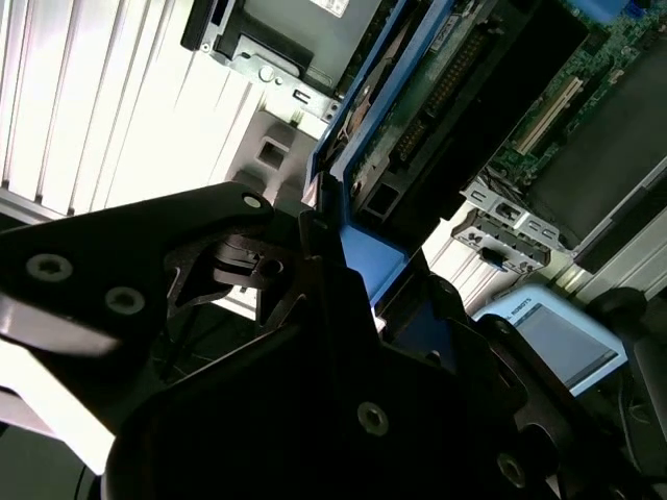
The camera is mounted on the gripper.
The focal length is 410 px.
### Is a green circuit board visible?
Yes, at the upper right.

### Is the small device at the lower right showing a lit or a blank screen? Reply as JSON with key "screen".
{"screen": "blank"}

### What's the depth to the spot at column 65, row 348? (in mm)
65

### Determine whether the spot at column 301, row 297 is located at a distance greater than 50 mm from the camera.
Yes.

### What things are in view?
A black robot gripper, blue parts, a green circuit board, metal brackets, a ridged metallic surface and a pale device with a grey screen.

